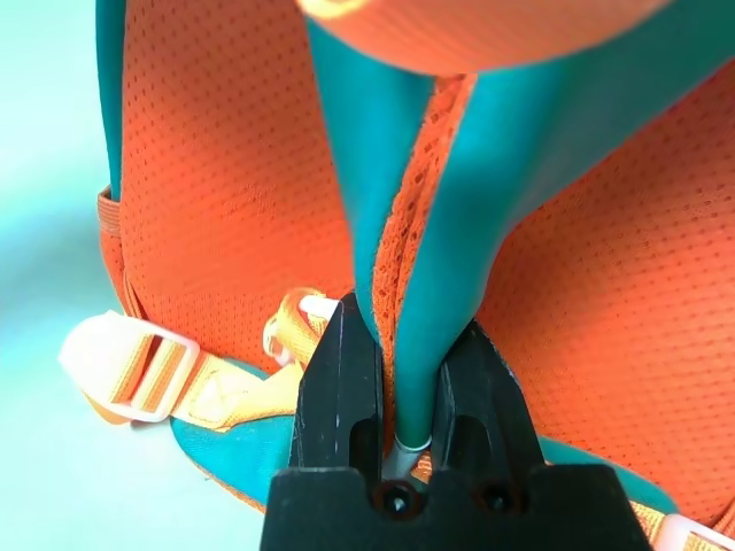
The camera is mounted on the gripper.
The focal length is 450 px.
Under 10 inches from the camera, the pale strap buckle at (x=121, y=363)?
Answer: Yes
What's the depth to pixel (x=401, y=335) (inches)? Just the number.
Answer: 3.3
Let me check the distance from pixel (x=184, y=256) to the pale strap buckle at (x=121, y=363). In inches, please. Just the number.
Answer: 1.6
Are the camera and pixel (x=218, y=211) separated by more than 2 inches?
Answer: Yes
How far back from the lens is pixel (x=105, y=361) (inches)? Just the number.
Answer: 5.7
